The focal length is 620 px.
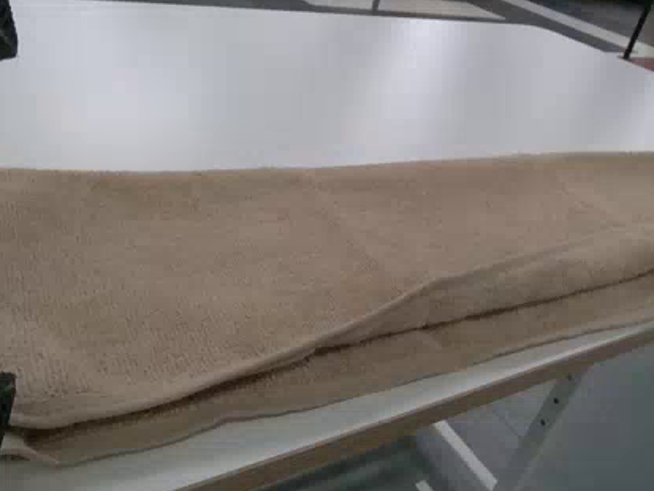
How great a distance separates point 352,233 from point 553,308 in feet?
0.382

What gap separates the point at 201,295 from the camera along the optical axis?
28.2cm

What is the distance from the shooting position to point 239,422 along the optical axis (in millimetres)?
237

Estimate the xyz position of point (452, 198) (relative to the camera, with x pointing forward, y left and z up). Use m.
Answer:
(0.416, -0.081, 0.031)

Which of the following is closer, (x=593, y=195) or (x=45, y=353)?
(x=45, y=353)

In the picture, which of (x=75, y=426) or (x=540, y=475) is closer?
(x=75, y=426)

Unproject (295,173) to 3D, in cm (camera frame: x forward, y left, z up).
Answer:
(38.9, 2.0, 4.5)

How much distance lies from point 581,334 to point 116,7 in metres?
0.567

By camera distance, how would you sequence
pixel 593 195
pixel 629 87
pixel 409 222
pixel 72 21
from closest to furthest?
1. pixel 409 222
2. pixel 593 195
3. pixel 72 21
4. pixel 629 87

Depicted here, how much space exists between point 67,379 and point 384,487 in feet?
3.596

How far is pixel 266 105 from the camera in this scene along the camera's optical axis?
51.4cm

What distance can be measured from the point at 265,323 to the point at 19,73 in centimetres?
32.3

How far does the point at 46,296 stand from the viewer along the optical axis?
0.814 feet

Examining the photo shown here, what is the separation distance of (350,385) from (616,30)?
7.516m

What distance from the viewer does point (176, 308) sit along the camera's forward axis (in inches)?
10.67

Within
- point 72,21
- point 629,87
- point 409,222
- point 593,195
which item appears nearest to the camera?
point 409,222

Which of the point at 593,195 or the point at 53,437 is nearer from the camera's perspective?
the point at 53,437

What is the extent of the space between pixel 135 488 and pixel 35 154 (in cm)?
23.9

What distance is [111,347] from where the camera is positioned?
24.3cm

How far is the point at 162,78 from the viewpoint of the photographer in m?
0.513

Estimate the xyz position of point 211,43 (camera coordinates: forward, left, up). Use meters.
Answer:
(0.620, 0.119, 0.207)

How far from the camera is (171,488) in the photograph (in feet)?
0.679

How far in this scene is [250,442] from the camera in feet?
0.753
